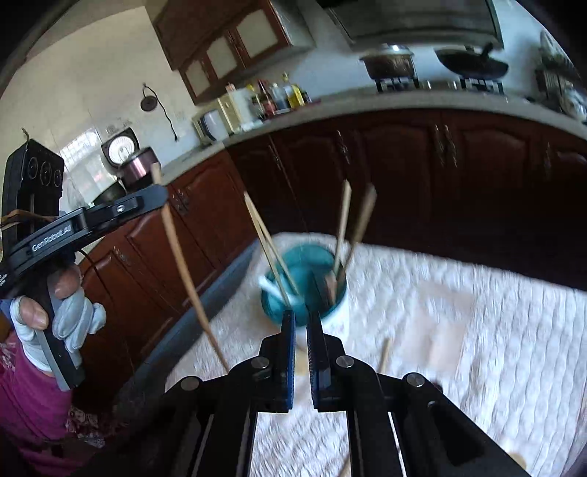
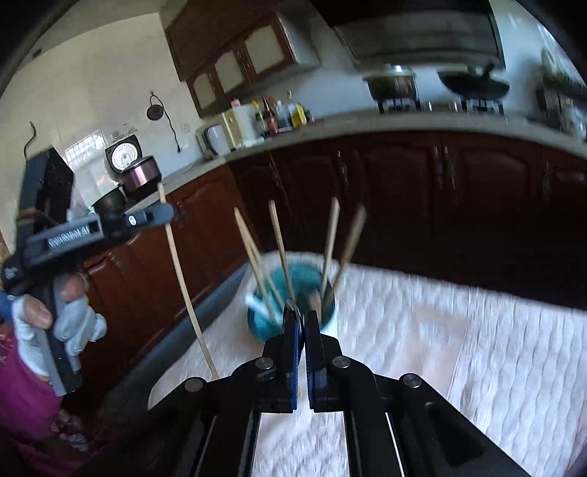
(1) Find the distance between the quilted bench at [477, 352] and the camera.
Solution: 225 mm.
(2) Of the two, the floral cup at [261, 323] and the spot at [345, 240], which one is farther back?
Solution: The spot at [345, 240].
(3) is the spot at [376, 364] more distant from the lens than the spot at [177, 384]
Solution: No.
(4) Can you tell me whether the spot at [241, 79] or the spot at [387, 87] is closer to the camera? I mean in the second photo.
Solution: The spot at [387, 87].
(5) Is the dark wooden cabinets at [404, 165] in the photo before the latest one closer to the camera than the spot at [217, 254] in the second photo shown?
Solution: Yes.
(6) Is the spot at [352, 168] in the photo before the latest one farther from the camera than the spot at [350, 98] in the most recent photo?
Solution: No.
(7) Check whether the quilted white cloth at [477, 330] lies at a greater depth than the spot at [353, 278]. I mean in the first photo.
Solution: No.
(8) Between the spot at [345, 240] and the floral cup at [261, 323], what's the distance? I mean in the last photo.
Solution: 906 mm.
